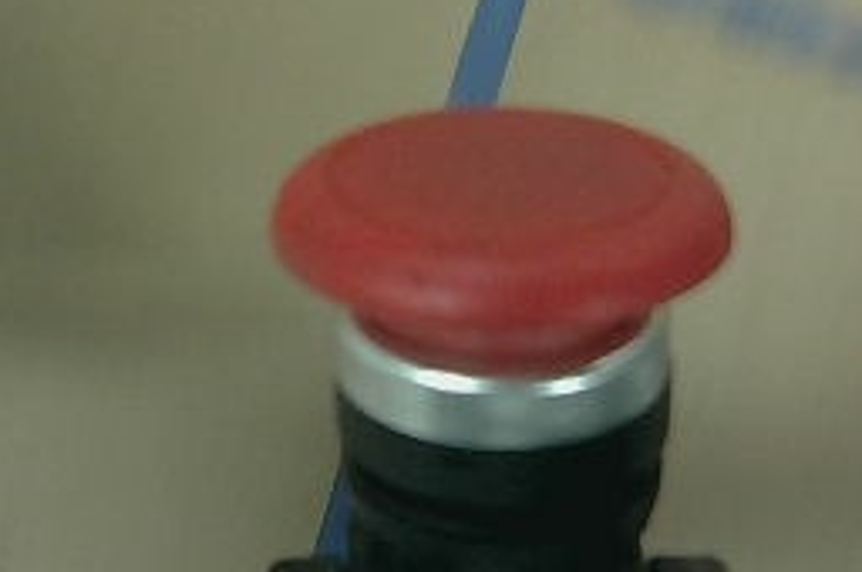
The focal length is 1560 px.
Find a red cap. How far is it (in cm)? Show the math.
Pixel: (503, 240)
Endpoints: (277, 242), (728, 242)
Apparent span = 728 - 277 = 451 px
Real span: about 3.8 cm
Distance = focal length * real span / apparent span = 1560 * 3.8 / 451 = 13.1 cm
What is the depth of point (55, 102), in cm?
30.2
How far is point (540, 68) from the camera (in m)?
0.318
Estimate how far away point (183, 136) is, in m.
0.305
